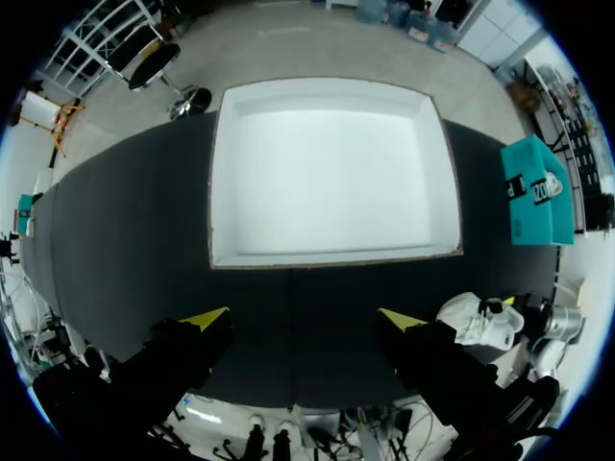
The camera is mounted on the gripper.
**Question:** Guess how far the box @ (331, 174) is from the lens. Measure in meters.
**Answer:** 0.350 m

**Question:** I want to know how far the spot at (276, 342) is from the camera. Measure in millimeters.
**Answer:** 348 mm

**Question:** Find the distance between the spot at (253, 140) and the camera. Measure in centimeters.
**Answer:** 34.9 cm

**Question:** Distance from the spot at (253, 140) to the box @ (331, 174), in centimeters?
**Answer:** 16.3 cm

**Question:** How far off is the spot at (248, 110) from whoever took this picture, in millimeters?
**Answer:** 334 mm

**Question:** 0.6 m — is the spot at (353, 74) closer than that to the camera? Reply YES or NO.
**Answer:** NO

